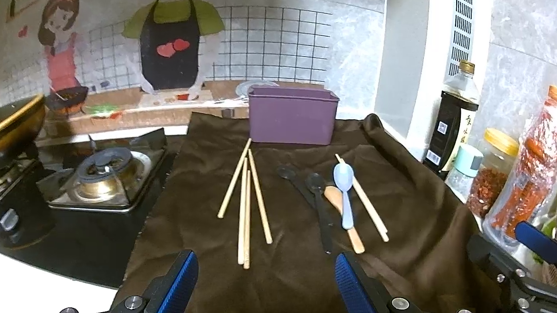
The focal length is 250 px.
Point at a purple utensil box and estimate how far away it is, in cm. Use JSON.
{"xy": [283, 115], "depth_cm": 48.2}
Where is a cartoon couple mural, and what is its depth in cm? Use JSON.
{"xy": [177, 31], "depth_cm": 48.5}
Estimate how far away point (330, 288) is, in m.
0.238
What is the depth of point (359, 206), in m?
0.355
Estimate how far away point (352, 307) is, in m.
0.087
